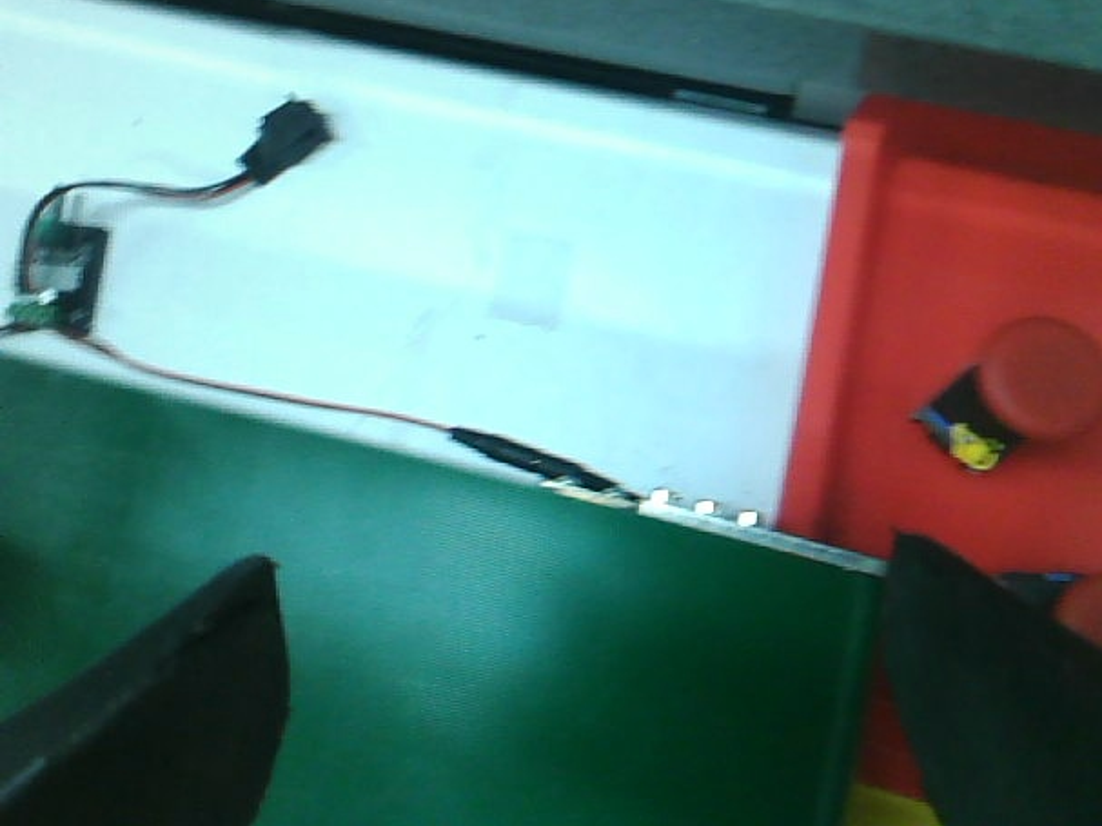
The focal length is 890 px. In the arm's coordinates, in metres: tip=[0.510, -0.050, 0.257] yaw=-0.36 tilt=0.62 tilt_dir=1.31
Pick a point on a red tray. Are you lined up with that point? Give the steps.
Red tray: pixel (974, 224)
Where the gripper would land if lowered straight down: (632, 608)
Gap right in the picture ~ 0.138 m
Gap up in the picture ~ 0.145 m
Picture right, in the arm's axes = (cos(yaw), sin(yaw)) = (cos(-0.36), sin(-0.36)) = (0.936, -0.352)
Picture up, in the arm's axes = (-sin(yaw), cos(yaw)) = (0.352, 0.936)
Move = gap right * picture right + gap up * picture up = 0.138 * (0.936, -0.352) + 0.145 * (0.352, 0.936) = (0.180, 0.087) m
Goal = tip + move = (0.510, -0.050) + (0.180, 0.087) = (0.690, 0.037) m
Distance to move = sqrt(0.180**2 + 0.087**2) = 0.200 m
Lined up (within 0.02 m)? 0.200 >= 0.02, so no
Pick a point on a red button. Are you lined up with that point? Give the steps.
Red button: pixel (1042, 373)
Where the gripper would land if lowered straight down: (632, 608)
Gap right in the picture ~ 0.125 m
Gap up in the picture ~ 0.066 m
Picture right, in the arm's axes = (cos(yaw), sin(yaw)) = (cos(-0.36), sin(-0.36)) = (0.936, -0.352)
Picture up, in the arm's axes = (-sin(yaw), cos(yaw)) = (0.352, 0.936)
Move = gap right * picture right + gap up * picture up = 0.125 * (0.936, -0.352) + 0.066 * (0.352, 0.936) = (0.140, 0.018) m
Goal = tip + move = (0.510, -0.050) + (0.140, 0.018) = (0.650, -0.032) m
Distance to move = sqrt(0.140**2 + 0.018**2) = 0.141 m
Lined up (within 0.02 m)? 0.141 >= 0.02, so no
